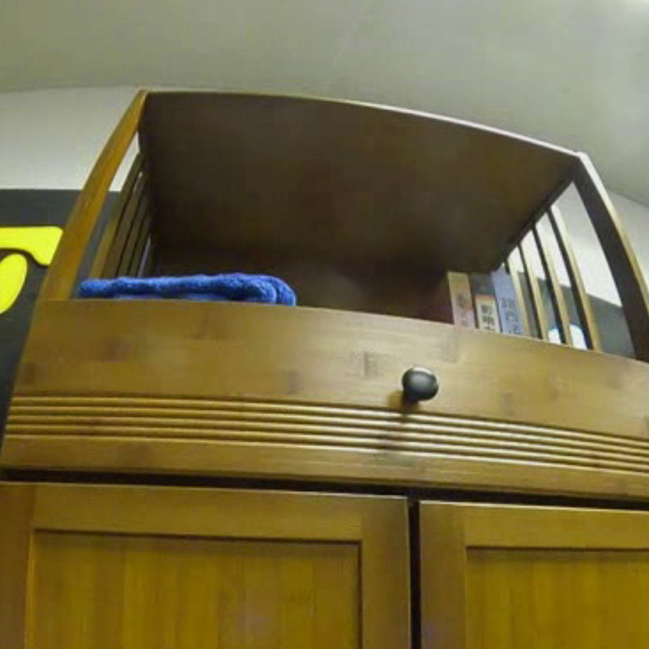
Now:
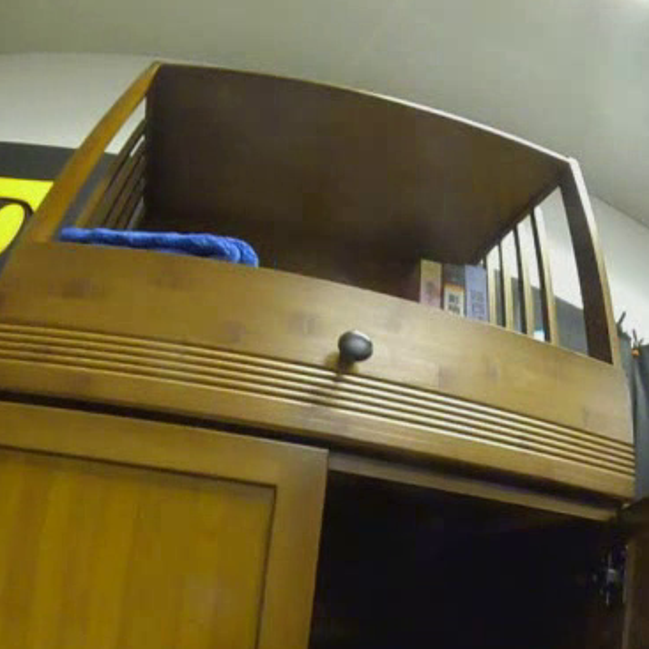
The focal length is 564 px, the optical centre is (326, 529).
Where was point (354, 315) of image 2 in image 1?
[408, 348]
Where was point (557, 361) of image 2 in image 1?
[613, 371]
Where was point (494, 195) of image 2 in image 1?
[507, 196]
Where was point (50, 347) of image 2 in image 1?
[98, 418]
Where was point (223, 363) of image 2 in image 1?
[282, 416]
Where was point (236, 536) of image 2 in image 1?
[325, 599]
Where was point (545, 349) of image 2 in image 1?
[598, 359]
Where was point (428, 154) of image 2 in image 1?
[436, 162]
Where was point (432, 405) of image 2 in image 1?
[500, 435]
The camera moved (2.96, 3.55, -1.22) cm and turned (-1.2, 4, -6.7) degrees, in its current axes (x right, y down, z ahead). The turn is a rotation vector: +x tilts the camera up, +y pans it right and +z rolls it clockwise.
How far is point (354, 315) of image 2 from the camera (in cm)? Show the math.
Match in image 1: (408, 348)
Lens distortion: too large to triangulate
Depth ~ 41.3 cm
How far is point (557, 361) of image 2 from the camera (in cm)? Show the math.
Match in image 1: (613, 371)
Lens distortion: too large to triangulate
Depth ~ 45.1 cm
